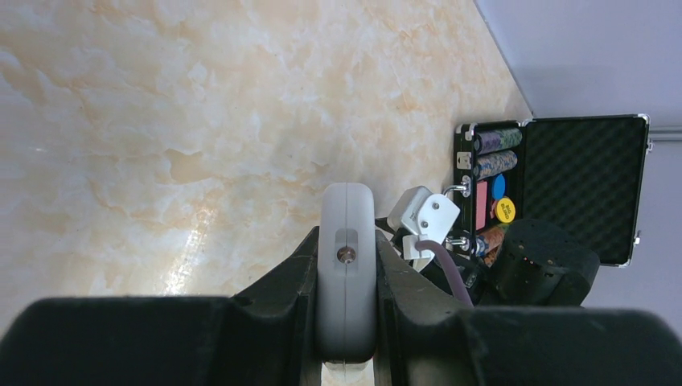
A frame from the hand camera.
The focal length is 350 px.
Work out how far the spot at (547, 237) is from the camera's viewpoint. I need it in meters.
0.280 m

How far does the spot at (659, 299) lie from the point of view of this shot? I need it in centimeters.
69.2 cm

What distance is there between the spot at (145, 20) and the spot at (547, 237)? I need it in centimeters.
35.8 cm

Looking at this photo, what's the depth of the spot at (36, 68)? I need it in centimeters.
22.3 cm

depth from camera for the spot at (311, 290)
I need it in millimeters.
86 mm

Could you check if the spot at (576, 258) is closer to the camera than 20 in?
yes

